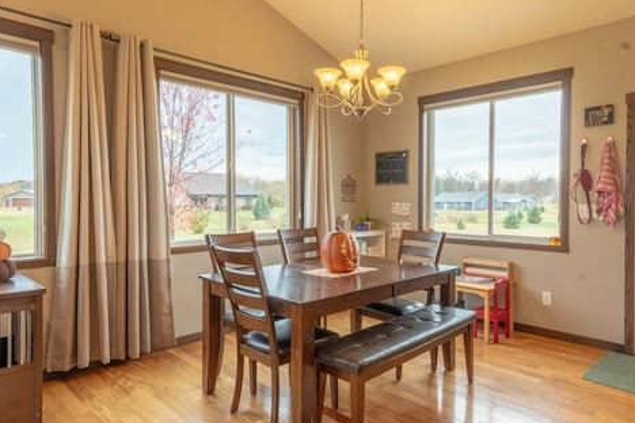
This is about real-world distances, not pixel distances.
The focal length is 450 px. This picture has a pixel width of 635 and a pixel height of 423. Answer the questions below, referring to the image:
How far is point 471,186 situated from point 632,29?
5.65 ft

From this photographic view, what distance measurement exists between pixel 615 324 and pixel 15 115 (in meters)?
4.54

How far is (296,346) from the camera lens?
6.69 ft

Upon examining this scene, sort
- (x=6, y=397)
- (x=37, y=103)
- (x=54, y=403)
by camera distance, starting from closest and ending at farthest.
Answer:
(x=6, y=397)
(x=54, y=403)
(x=37, y=103)

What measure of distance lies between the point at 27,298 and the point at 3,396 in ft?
1.57

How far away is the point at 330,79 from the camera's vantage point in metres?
2.68

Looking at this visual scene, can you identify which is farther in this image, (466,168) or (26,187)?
(466,168)

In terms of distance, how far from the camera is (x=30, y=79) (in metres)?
3.12

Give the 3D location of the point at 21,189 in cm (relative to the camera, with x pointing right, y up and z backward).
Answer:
(-192, 14, -308)

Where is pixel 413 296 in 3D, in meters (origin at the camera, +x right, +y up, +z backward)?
(1.02, -0.90, -4.62)

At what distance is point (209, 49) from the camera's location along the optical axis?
12.6ft

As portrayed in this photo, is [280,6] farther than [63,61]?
Yes

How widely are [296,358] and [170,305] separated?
1.80 m

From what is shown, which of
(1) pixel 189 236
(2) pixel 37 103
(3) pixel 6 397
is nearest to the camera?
(3) pixel 6 397

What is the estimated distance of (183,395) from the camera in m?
2.70

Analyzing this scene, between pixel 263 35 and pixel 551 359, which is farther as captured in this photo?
pixel 263 35

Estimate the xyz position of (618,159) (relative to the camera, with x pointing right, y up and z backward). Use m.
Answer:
(2.30, 0.40, -3.29)

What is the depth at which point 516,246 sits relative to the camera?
12.7 feet

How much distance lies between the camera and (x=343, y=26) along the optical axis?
4.26 metres

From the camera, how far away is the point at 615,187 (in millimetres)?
3236

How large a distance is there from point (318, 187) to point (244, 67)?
128 cm

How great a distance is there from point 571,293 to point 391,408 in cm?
206

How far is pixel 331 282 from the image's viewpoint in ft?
8.02
